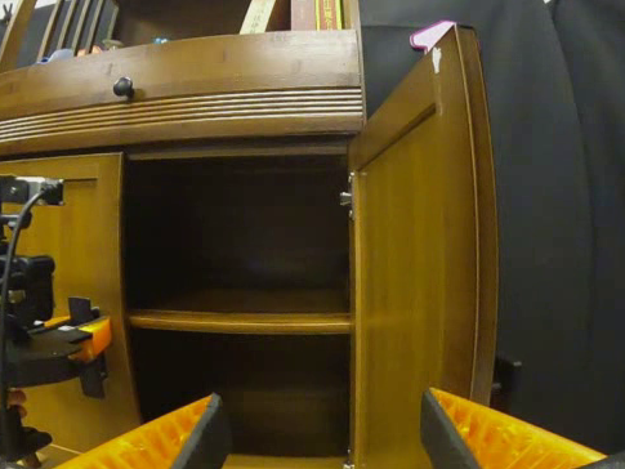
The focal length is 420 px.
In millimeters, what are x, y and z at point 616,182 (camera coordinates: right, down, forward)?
(826, -142, 889)

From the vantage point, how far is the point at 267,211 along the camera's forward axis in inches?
31.92

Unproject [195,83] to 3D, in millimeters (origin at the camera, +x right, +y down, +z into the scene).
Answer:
(-137, -199, 437)

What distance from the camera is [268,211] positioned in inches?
31.91

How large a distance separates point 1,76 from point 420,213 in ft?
2.00

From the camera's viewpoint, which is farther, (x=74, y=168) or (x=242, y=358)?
(x=242, y=358)

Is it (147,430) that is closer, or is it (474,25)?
(147,430)

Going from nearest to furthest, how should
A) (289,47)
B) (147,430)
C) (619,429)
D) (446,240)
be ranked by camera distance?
(147,430) < (446,240) < (289,47) < (619,429)

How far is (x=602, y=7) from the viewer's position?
825mm

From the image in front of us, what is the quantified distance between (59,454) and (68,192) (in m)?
0.45

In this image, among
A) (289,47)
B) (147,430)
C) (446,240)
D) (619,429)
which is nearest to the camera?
(147,430)

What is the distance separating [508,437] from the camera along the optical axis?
9.9cm

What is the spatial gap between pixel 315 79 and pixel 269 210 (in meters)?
0.41

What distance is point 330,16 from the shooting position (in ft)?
1.89

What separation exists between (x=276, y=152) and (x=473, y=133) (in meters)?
0.32

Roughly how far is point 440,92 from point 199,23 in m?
0.88

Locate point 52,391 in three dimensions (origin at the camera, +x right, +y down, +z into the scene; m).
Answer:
(-0.358, 0.255, 0.453)

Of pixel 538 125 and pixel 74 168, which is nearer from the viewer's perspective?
pixel 74 168

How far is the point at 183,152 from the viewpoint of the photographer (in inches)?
17.70

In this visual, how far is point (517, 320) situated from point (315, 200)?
0.61m

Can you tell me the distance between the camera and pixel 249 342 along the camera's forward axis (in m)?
0.82

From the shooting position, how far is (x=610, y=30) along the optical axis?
820 millimetres

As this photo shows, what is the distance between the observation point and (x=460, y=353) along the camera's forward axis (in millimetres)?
167
